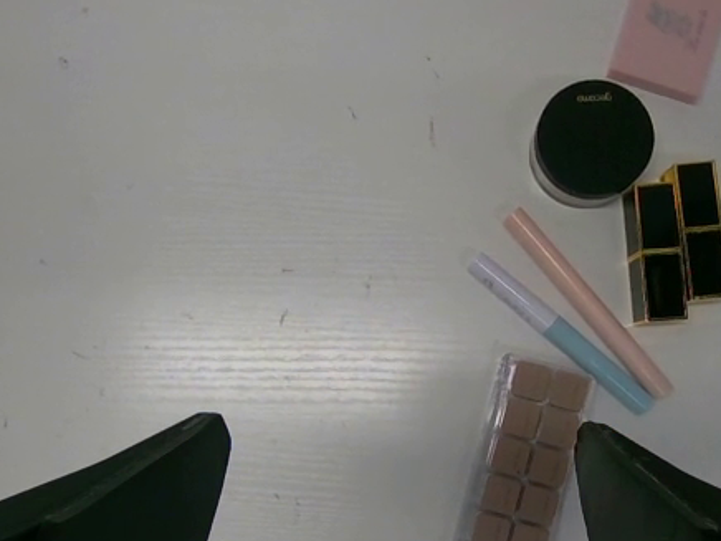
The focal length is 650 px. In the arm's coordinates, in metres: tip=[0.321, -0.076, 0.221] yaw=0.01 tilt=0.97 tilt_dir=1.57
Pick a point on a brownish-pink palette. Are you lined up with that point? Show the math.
Brownish-pink palette: pixel (525, 477)
Where the gripper would land if it went straight down: (407, 424)
Gap right in the picture ≈ 0.063 m
Gap up in the picture ≈ -0.027 m
Picture right, in the arm's axes = (cos(yaw), sin(yaw)) = (cos(0.01), sin(0.01)) = (1.000, 0.010)
Picture up, in the arm's axes = (-sin(yaw), cos(yaw)) = (-0.010, 1.000)
Move = gap right · picture right + gap up · picture up = 0.063 · (1.000, 0.010) + (-0.027) · (-0.010, 1.000) = (0.063, -0.026) m
New position = tip + move = (0.321, -0.076) + (0.063, -0.026) = (0.384, -0.102) m
Length of the move = √(0.063² + (-0.026)²) = 0.068 m
Lined up (within 0.02 m)? 0.068 ≥ 0.02, so no
